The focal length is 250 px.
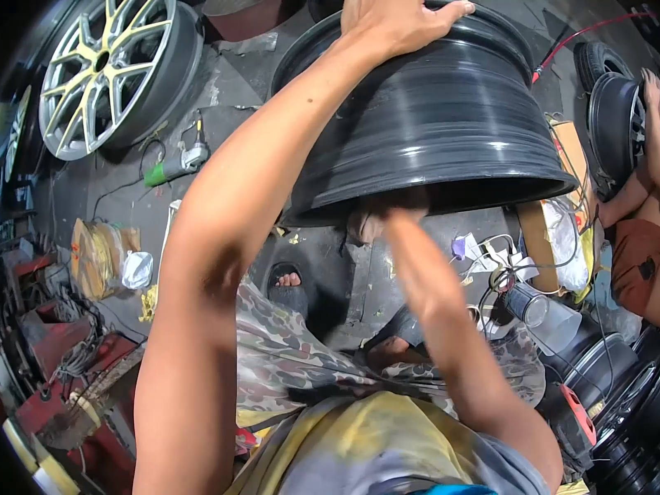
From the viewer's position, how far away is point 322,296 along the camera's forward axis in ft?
2.250

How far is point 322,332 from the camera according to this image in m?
0.720

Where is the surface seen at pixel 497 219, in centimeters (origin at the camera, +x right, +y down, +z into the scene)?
(48.2, -8.6, 61.7)

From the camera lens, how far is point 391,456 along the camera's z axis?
146mm

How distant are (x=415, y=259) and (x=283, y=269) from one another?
0.408 m

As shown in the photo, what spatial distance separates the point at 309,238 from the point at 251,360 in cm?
40.1

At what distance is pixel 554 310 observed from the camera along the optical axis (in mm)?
496

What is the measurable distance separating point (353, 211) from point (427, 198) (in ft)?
0.559

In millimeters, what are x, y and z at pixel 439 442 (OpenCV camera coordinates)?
(93, 174, 159)

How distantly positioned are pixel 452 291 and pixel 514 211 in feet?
1.639

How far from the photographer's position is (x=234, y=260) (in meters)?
0.176

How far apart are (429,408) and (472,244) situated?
51.0 centimetres

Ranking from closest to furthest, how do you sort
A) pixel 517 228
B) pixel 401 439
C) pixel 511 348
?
pixel 401 439
pixel 511 348
pixel 517 228

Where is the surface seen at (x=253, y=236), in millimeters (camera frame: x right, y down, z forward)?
(-57, -9, 183)

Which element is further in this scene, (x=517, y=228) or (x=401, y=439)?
(x=517, y=228)

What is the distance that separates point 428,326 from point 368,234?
300 mm

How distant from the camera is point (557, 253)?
0.477 m

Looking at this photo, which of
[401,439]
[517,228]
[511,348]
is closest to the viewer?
[401,439]

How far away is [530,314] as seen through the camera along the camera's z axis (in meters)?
0.512

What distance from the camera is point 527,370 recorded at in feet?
1.013

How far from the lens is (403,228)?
0.374 m

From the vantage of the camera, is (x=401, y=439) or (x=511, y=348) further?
(x=511, y=348)
